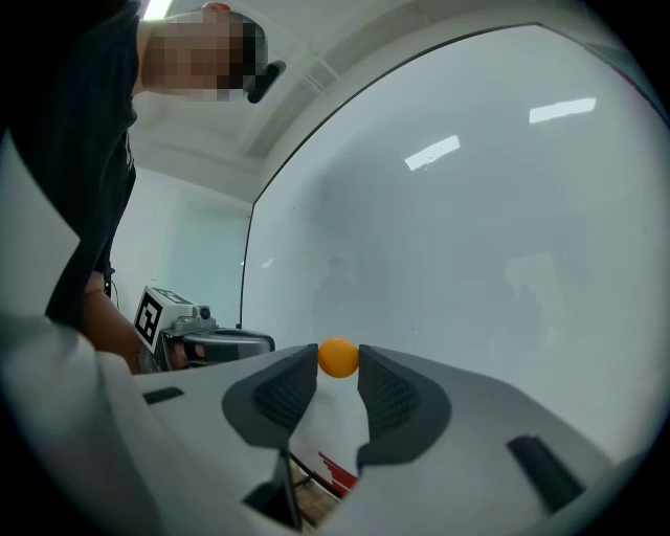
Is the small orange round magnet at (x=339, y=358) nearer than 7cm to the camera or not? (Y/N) N
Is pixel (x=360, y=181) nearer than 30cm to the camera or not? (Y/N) Y
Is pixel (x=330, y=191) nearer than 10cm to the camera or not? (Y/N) N
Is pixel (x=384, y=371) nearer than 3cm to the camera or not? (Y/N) N
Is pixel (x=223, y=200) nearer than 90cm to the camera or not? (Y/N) N
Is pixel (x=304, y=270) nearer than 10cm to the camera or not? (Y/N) N
